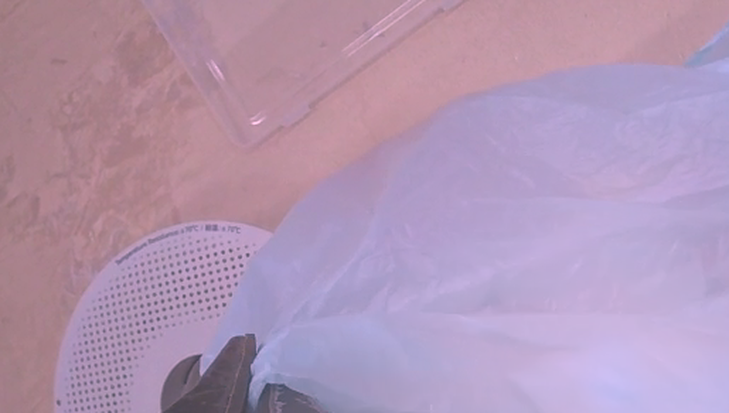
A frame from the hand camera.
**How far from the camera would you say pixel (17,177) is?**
Around 44 centimeters.

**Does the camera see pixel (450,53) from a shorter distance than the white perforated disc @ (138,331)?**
nope

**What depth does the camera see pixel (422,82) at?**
I'd estimate 37 centimeters.

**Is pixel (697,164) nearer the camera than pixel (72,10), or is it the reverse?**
It's pixel (697,164).

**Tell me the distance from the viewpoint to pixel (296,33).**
Looks like 40 centimeters.

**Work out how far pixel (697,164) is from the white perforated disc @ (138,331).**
About 27 centimeters, straight-line.

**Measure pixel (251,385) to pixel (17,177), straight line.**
About 41 centimeters, straight-line.

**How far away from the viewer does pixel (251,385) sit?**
Pixel (251,385) sits about 11 centimeters away.

